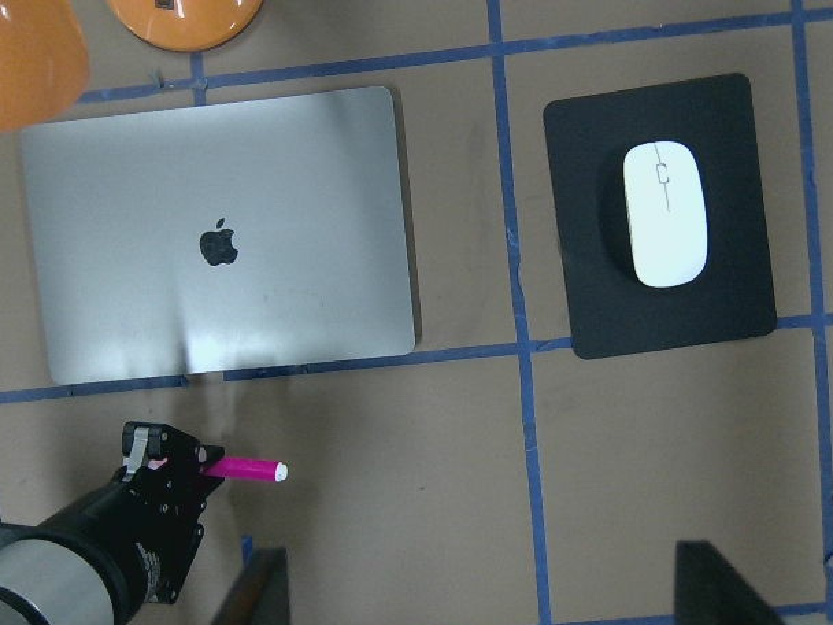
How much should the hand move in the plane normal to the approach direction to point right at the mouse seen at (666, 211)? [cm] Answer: right: 16.4, up: 11.4
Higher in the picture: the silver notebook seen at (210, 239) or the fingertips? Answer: the silver notebook seen at (210, 239)
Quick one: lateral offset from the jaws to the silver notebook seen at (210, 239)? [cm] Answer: left: 19.0
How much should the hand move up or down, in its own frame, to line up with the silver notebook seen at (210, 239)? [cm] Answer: up: 9.4
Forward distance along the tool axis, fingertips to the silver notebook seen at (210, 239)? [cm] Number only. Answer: 35.7
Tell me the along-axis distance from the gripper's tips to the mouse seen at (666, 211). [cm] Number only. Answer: 33.7
